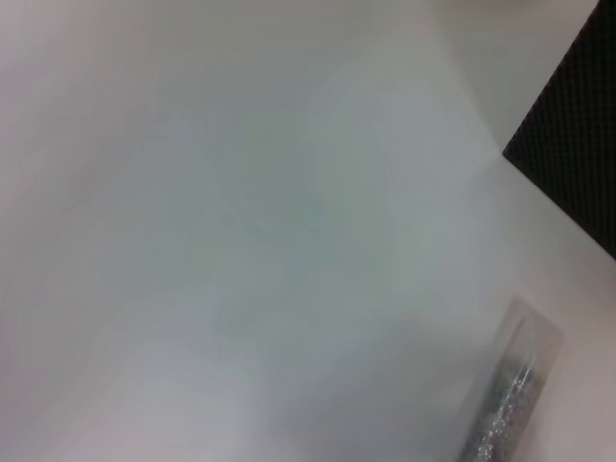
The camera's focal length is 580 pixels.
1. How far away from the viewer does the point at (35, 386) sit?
20.9cm
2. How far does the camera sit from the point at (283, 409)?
20.1cm
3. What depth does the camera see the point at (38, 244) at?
22.2cm
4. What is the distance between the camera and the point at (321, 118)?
22.7cm
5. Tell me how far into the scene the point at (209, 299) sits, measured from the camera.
21.2cm
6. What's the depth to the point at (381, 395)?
20.0cm
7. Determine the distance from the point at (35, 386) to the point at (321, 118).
14.3cm
